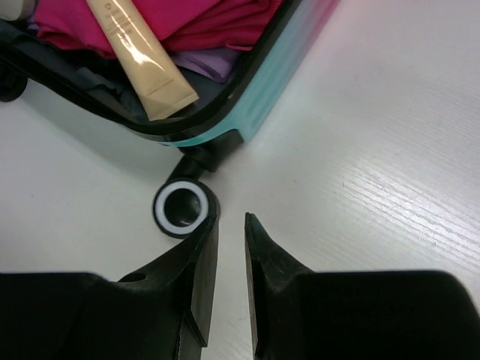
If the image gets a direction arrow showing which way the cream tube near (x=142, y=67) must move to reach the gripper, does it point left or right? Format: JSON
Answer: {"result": "right"}
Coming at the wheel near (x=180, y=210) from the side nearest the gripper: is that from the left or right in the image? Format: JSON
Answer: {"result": "right"}
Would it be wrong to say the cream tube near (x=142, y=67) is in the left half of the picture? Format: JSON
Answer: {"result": "no"}
